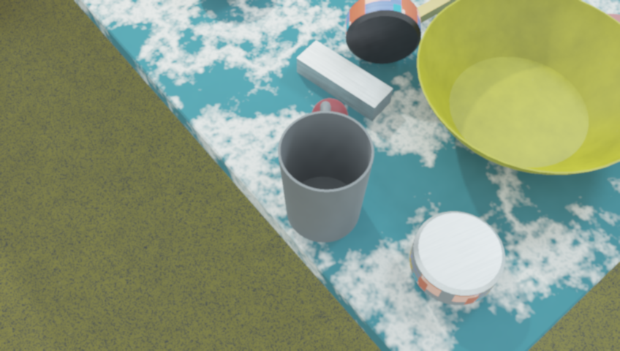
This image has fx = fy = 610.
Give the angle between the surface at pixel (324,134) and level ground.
88°
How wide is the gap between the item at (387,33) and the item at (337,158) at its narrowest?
12 cm
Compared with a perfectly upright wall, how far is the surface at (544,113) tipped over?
90°
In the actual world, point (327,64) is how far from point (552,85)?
26 cm
